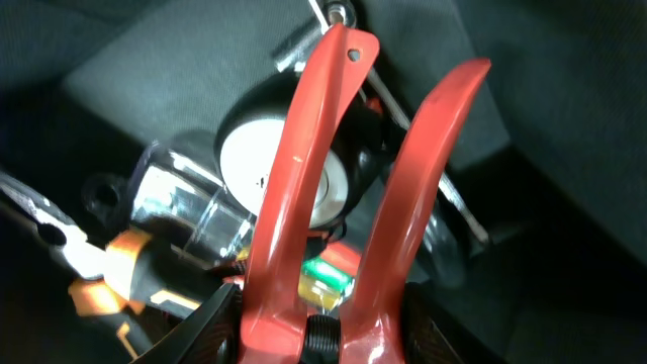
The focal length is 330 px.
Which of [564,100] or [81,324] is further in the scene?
[81,324]

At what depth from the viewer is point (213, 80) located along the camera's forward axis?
13.6 cm

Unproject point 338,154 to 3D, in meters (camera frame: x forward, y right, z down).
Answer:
(0.101, 0.004, -0.009)

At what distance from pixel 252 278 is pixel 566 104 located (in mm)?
107

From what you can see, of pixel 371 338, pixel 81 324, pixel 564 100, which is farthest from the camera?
pixel 81 324

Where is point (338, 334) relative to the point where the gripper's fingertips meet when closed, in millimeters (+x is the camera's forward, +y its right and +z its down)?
(-18, 4, 2)

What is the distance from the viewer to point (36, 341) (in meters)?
0.111

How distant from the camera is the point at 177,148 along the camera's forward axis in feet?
0.475

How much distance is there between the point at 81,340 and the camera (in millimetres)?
121

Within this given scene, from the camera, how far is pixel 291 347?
0.077m

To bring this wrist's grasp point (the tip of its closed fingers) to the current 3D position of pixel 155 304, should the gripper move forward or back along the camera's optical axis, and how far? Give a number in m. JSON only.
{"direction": "forward", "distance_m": 0.023}

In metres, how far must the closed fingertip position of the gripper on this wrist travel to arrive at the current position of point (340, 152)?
0.044

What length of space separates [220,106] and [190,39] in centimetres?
2.8

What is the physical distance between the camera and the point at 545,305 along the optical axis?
12.8cm

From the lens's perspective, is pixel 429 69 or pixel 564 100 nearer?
pixel 564 100

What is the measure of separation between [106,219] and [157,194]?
2.5cm

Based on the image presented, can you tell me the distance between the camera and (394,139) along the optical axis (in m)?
0.137

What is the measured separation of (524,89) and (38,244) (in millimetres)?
183

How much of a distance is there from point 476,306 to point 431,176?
0.102 m

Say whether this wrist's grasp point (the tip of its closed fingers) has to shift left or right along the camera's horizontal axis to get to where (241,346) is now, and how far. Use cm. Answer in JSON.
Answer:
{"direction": "left", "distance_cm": 2.0}

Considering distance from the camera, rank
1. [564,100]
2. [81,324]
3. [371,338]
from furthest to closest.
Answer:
[81,324], [564,100], [371,338]

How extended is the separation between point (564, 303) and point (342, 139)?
107 mm

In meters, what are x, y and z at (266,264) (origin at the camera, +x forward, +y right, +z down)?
(0.076, -0.013, 0.019)

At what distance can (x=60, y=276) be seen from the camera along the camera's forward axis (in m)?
0.120

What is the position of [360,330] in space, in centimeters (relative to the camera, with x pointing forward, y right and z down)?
(7.6, 0.8, 3.4)

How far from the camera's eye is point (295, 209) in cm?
7.5
